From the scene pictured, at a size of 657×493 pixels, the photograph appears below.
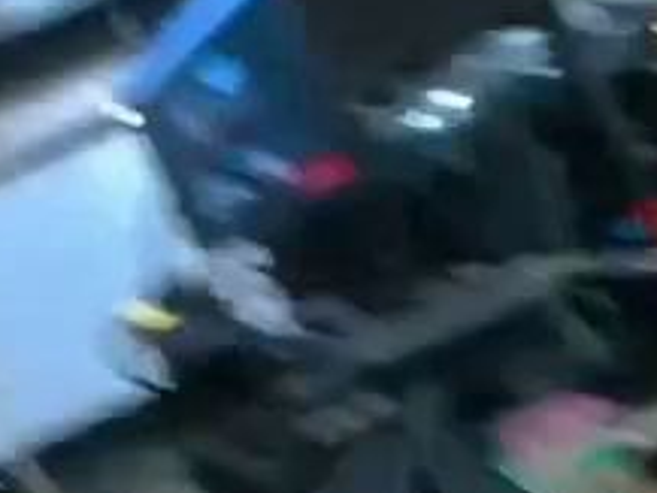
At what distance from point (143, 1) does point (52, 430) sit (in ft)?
5.126

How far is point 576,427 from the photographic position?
0.630 m

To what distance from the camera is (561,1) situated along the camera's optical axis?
3.718m

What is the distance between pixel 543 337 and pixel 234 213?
1.714ft

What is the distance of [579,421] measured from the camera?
63.5cm

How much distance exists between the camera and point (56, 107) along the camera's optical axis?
11.550 feet

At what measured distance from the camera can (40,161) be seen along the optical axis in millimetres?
3502

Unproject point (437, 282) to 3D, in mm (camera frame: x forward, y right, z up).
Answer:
(1551, 172, -59)

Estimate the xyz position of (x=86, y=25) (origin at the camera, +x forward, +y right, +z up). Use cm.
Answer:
(354.7, -86.1, 78.1)

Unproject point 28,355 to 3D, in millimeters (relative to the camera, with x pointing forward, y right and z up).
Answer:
(3447, -1057, -388)

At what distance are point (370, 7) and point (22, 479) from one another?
6.932 feet

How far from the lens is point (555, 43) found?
12.155 ft

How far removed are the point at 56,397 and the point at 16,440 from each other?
20.0 cm

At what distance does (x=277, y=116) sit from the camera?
4.330ft

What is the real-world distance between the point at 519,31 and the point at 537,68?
152 millimetres

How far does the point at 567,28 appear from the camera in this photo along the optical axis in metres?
3.711

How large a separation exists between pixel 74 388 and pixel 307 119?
2452mm

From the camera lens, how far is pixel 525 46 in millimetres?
3701
